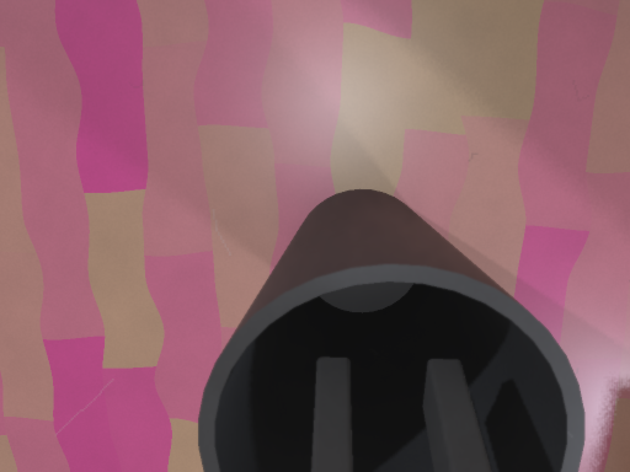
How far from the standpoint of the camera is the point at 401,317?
19.2 centimetres

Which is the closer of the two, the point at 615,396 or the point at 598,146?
the point at 598,146

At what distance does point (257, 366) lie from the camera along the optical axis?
133mm

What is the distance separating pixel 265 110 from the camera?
0.189 m

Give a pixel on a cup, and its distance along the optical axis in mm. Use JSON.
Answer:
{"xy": [385, 352], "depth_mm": 179}

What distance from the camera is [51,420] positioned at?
22.7cm

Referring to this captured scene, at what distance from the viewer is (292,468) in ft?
0.415

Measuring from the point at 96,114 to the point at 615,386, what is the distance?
21.3 cm

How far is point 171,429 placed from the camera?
0.226 meters

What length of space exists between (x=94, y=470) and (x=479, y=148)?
19.8cm

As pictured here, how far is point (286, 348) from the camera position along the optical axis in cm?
15.8

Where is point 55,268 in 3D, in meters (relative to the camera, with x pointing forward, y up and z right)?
(0.207, -0.012, -0.095)

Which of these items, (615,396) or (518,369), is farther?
(615,396)

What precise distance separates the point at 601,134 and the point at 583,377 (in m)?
0.092

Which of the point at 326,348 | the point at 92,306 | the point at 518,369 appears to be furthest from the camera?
the point at 92,306

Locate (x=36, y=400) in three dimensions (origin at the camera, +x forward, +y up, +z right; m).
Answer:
(0.224, -0.065, -0.111)

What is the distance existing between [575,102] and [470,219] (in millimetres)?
50

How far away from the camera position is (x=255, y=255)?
204mm
